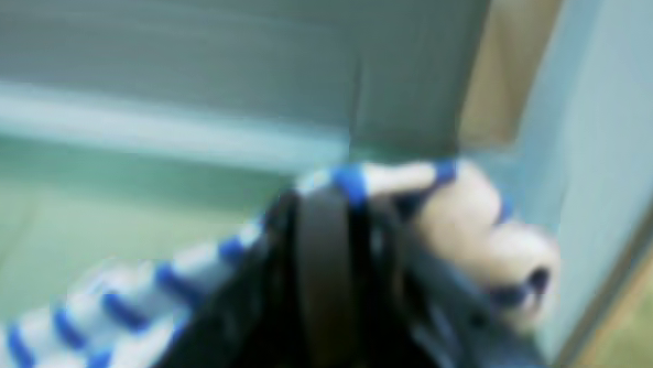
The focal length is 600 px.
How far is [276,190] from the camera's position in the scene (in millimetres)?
533

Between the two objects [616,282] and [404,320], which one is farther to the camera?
[616,282]

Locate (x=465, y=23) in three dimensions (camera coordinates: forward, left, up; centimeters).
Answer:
(51.4, -11.5, 12.9)

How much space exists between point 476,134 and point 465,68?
0.269ft

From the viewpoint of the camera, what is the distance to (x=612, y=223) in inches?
13.55

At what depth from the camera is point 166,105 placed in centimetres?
58.7

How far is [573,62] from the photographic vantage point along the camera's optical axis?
46.8cm

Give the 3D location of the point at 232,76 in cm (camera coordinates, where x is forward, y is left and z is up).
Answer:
(56.4, 8.3, 9.3)

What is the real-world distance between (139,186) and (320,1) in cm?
21.4

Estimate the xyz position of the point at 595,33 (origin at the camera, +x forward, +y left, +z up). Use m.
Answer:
(0.434, -0.189, 0.104)

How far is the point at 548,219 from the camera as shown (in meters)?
0.449

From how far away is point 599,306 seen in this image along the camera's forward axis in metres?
0.355

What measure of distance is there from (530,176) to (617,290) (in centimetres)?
19.0

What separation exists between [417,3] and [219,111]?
0.676 ft

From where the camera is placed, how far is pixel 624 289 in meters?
0.339

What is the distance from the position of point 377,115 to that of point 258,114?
0.111 m

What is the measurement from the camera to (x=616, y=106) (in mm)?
373

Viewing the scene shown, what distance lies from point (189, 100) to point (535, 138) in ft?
1.027

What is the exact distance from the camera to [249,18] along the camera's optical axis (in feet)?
1.738
